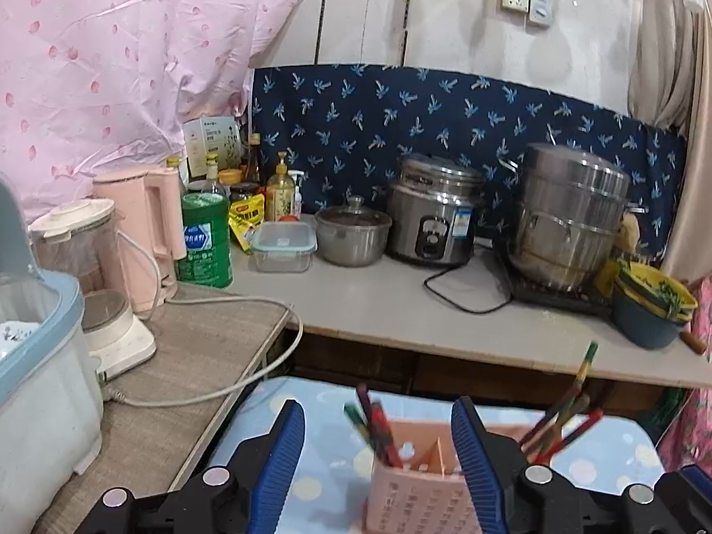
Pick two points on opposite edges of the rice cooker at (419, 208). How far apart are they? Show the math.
Physical size ≈ 22.7 cm
Opposite edges: (388, 204), (478, 217)
Size in pixels = √((478 - 388)² + (217 - 204)²) = 91 px
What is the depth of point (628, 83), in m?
0.859
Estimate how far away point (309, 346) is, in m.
0.789
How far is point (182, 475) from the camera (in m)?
0.314
